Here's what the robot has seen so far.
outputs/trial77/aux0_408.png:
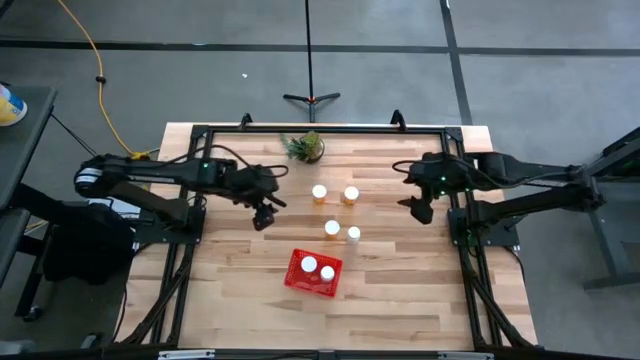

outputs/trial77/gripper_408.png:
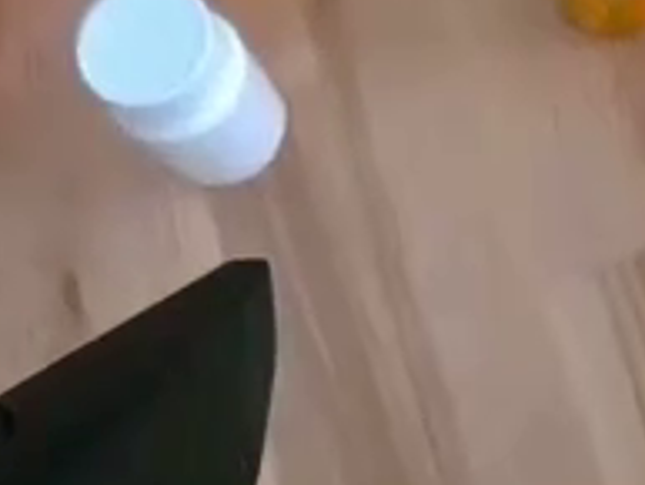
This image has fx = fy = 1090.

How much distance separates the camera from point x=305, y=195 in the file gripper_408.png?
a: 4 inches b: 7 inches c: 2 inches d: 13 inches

d

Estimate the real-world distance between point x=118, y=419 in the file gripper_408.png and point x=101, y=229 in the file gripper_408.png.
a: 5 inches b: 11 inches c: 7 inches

b

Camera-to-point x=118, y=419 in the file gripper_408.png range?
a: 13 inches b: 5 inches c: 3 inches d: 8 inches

c

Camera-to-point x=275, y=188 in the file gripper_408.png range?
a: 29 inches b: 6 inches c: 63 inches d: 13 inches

d

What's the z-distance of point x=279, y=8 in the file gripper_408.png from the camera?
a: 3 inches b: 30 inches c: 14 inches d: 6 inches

c

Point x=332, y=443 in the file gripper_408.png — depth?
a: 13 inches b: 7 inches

a

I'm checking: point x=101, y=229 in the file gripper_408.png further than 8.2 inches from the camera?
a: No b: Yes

b

